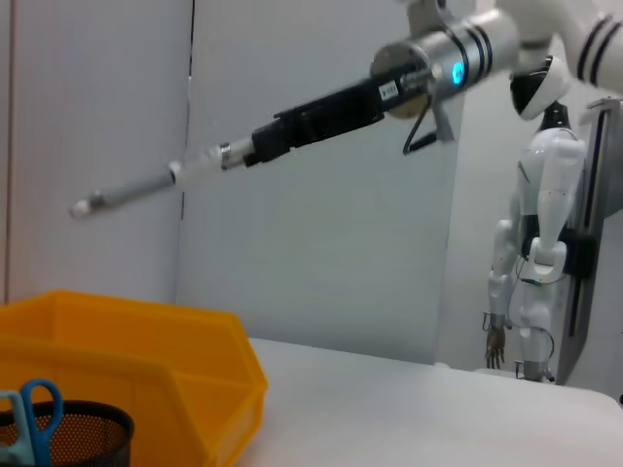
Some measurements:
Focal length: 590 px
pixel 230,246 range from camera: 0.9 m
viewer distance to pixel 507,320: 2.3 m
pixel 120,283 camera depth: 0.7 m
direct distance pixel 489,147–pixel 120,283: 2.1 m
